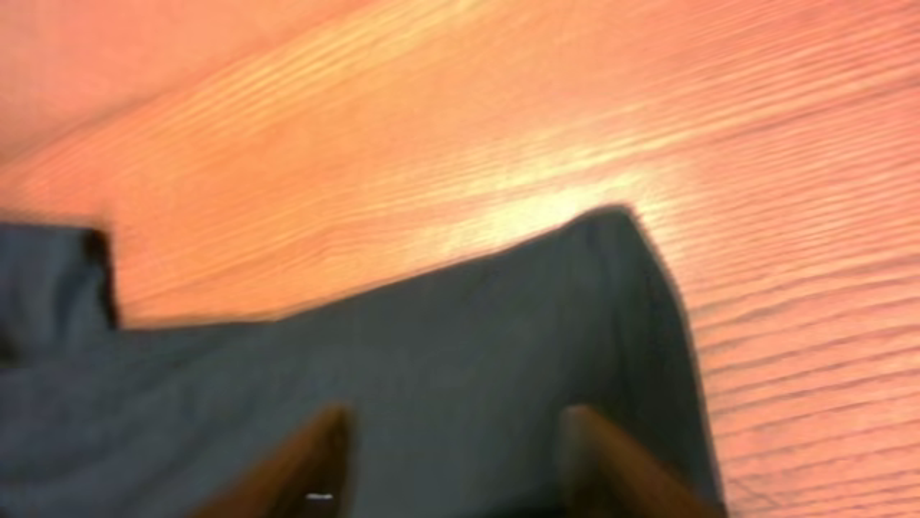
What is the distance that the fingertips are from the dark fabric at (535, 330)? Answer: 0.172 meters from the fingertips.
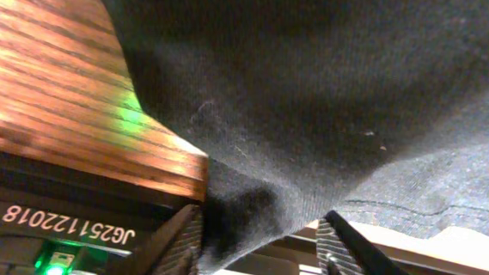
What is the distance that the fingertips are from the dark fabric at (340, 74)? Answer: 0.059 meters from the fingertips.
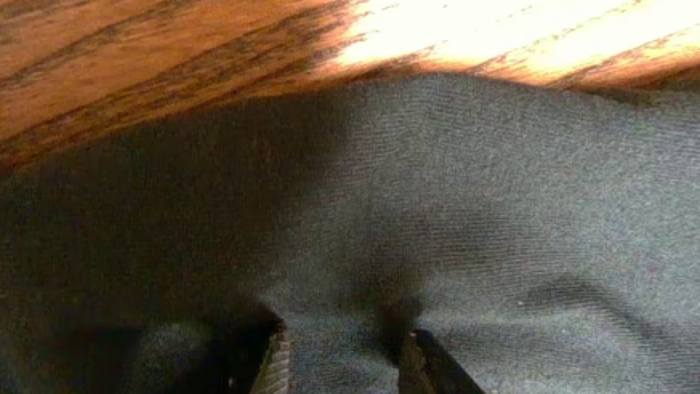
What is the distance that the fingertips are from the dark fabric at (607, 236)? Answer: 0.053 meters from the fingertips.
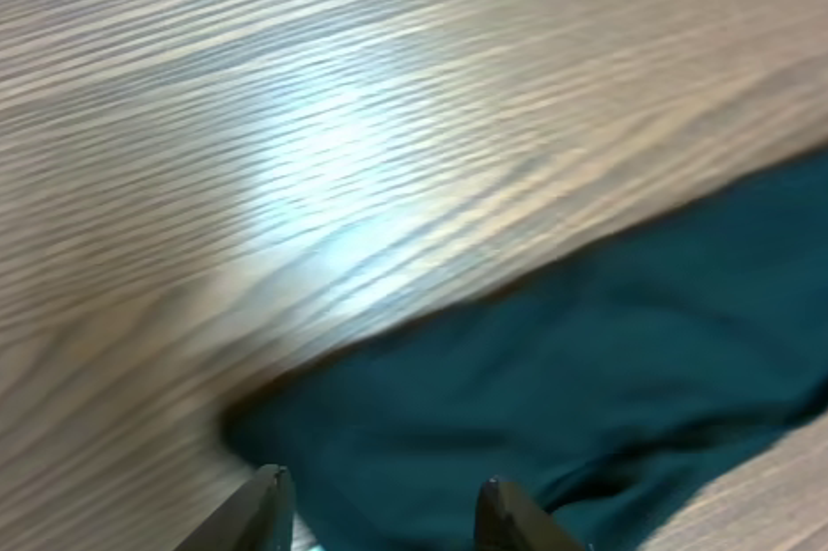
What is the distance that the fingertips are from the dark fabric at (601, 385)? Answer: 0.247 meters from the fingertips.
